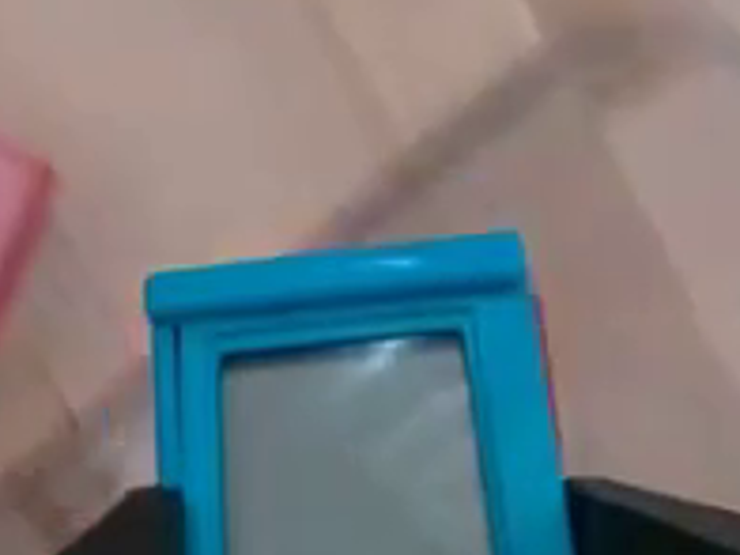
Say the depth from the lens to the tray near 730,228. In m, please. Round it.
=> I'd say 0.31m.
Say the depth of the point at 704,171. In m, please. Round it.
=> I'd say 0.31m.
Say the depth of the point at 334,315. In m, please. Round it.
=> I'd say 0.11m.
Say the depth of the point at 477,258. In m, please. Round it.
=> I'd say 0.11m.
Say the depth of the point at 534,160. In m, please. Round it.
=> I'd say 0.29m.
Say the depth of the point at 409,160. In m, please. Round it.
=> I'd say 0.28m.
